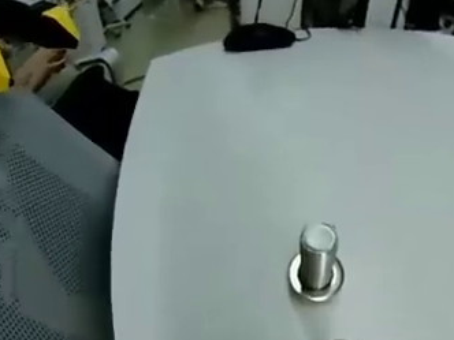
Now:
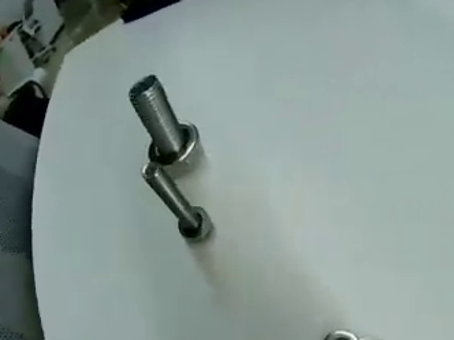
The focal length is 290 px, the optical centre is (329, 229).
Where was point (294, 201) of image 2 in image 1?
out of view
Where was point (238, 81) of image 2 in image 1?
[370, 199]
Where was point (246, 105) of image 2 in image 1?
[380, 236]
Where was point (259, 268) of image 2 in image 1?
out of view
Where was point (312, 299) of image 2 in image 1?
out of view
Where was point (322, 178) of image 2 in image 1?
[440, 334]
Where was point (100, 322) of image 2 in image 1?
out of view
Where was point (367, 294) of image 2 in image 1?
out of view
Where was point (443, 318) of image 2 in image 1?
out of view
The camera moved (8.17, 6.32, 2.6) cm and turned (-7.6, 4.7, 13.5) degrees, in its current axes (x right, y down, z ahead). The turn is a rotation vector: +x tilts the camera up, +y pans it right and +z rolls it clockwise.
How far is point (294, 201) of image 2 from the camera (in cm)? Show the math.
Same point in image 1: out of view, so can't triangulate
Depth by eye ≈ 16.9 cm
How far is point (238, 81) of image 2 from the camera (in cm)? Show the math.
Same point in image 1: (370, 199)
Lens distortion: too large to triangulate
Depth by eye ≈ 21.4 cm
